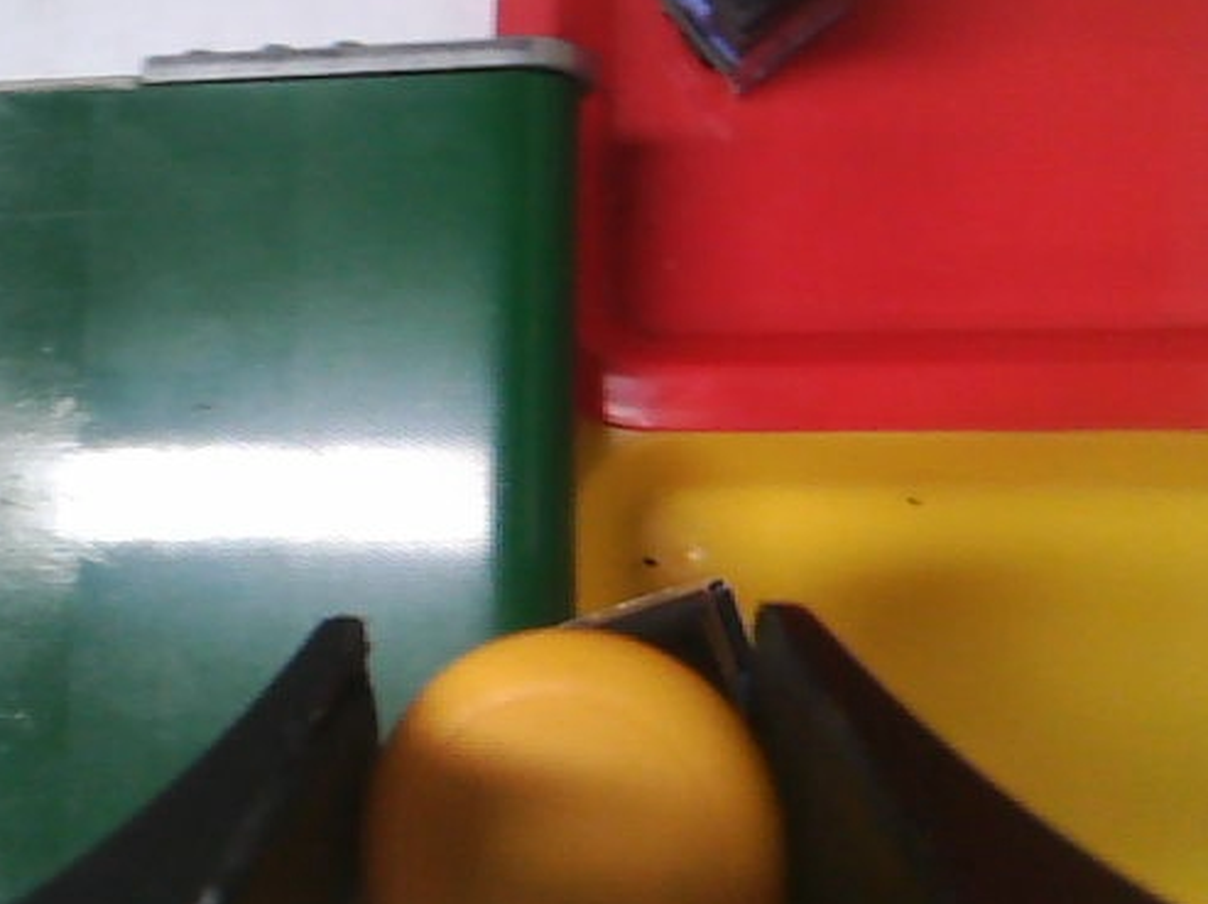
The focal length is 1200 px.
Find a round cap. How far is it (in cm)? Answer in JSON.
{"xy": [577, 821], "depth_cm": 9.5}
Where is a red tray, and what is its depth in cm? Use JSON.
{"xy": [1045, 192], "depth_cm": 26.8}
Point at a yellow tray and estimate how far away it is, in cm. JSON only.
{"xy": [1111, 613], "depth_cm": 25.7}
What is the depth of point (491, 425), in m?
0.209
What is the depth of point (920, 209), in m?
0.270
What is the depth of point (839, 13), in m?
0.273
